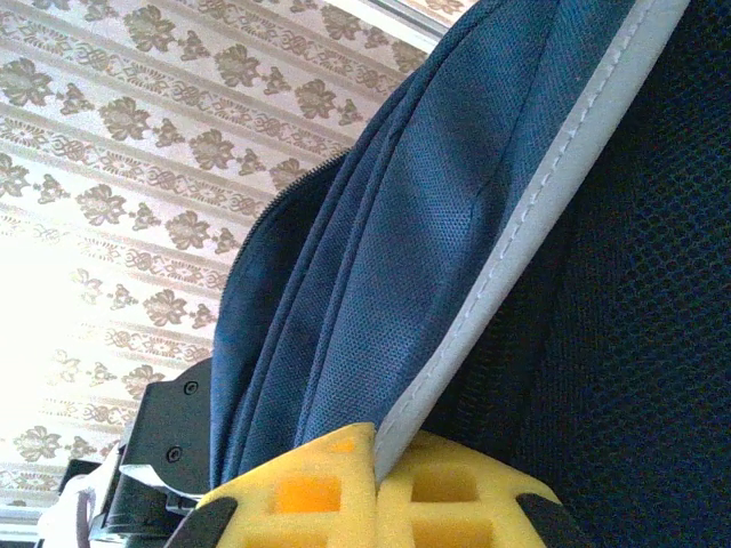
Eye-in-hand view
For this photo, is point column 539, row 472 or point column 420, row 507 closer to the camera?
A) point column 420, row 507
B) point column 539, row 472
A
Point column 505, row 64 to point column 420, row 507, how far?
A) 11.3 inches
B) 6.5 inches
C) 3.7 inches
C
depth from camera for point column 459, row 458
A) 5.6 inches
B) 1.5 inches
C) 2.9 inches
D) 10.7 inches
C
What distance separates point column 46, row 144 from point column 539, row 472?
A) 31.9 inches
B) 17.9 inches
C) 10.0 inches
A
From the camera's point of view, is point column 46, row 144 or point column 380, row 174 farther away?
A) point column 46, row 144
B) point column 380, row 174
A
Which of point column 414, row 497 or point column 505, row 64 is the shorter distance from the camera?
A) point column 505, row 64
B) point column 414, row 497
B
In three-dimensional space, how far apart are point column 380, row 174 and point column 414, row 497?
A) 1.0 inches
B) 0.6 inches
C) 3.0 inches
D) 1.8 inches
C
